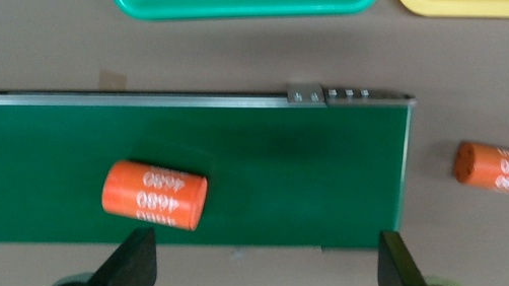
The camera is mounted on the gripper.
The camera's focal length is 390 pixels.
Prompt: How long is it, the orange cylinder located at (x=153, y=194)?
Response: 9.1 cm

Prompt: Width of the orange cylinder located at (x=153, y=194) please.
Response: 5.1 cm

Prompt: Could you estimate how far the orange cylinder located at (x=153, y=194) is from the camera?
Response: 35.2 cm

